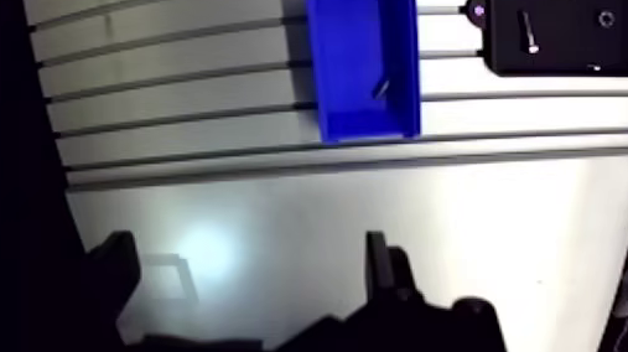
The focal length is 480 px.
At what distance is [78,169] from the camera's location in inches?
23.71

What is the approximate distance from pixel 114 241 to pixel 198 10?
0.410 meters

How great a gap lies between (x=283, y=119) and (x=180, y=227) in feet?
0.662

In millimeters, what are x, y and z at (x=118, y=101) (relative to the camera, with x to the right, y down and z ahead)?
(-245, -94, 553)

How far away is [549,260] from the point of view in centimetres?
59.2

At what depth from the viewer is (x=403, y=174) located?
0.555m

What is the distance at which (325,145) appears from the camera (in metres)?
0.564

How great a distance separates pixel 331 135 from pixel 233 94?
0.127 meters

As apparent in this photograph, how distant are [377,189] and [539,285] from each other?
0.285 metres

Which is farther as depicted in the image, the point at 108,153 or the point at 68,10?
the point at 108,153

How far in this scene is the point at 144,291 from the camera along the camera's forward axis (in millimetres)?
660

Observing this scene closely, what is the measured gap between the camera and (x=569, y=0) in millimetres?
458

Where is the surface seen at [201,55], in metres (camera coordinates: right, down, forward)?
(-0.130, -0.138, 0.523)

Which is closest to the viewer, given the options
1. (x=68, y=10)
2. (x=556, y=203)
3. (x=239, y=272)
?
(x=68, y=10)

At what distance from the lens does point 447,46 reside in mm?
499

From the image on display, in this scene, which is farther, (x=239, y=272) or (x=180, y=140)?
(x=239, y=272)

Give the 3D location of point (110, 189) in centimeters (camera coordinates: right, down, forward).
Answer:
(-27.1, 1.6, 59.4)

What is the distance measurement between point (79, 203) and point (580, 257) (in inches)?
27.78

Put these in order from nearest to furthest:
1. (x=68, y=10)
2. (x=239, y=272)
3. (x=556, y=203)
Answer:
(x=68, y=10)
(x=556, y=203)
(x=239, y=272)

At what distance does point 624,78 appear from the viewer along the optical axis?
48.8cm

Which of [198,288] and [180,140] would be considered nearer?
[180,140]

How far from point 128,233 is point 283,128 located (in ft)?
1.310

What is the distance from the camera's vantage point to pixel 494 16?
46.5 cm
